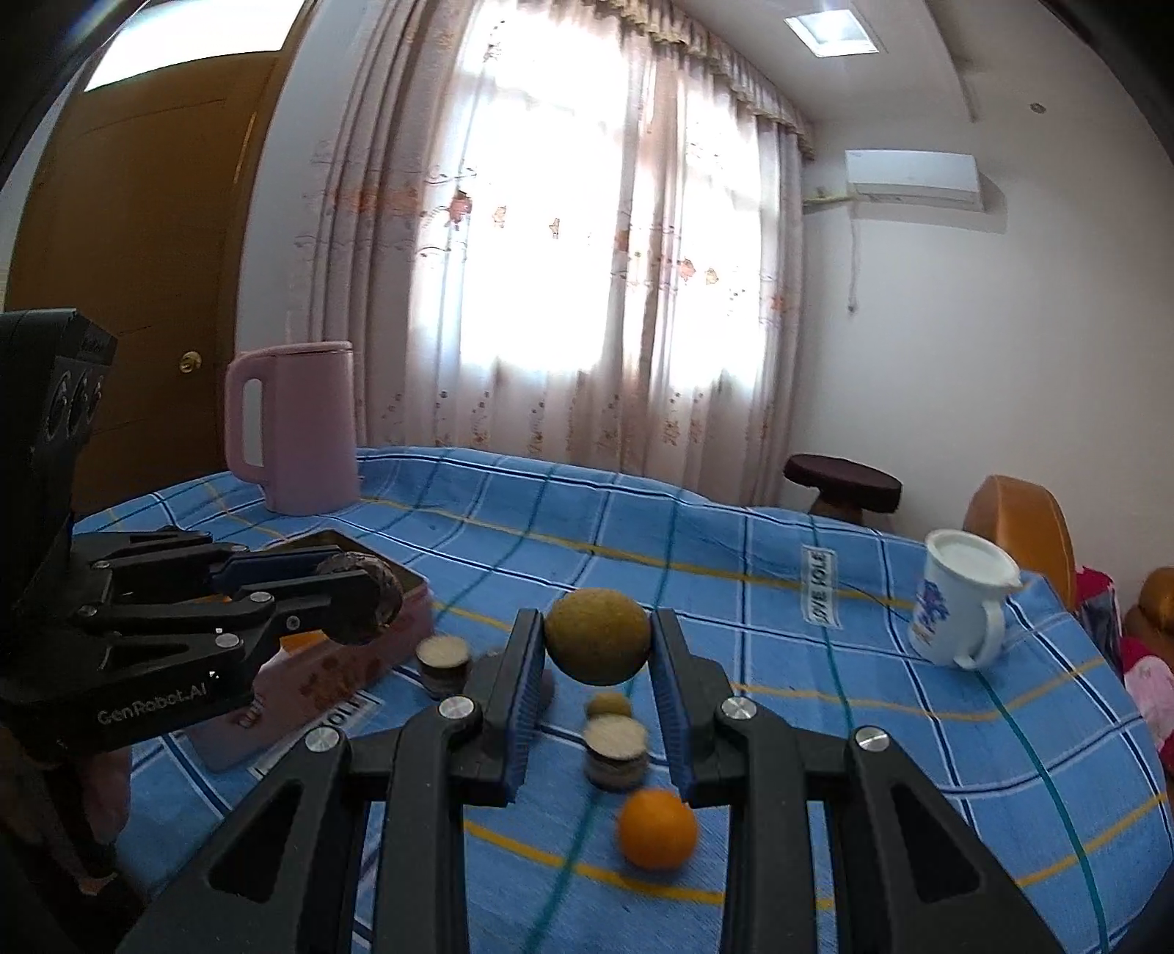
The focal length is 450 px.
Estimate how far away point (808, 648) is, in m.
0.322
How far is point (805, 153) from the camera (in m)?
1.875
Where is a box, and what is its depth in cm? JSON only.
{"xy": [312, 674], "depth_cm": 20.8}
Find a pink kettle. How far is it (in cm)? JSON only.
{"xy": [307, 472], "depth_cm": 48.0}
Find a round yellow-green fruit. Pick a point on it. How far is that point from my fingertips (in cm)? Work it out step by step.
Where the fingertips would meet: pixel (595, 629), depth ≈ 12.9 cm
Round yellow-green fruit: pixel (596, 630), depth ≈ 10.6 cm
Forward = object depth - fingertip depth = 10.6 - 12.9 = -2.3 cm
Right of the fingertips ≈ 0.0 cm
Down from the fingertips ≈ -0.6 cm
Straight-line distance = √(forward² + right² + down²) = √((-2.3)² + 0.0² + (-0.6)²) = 2.4 cm
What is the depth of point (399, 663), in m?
0.271
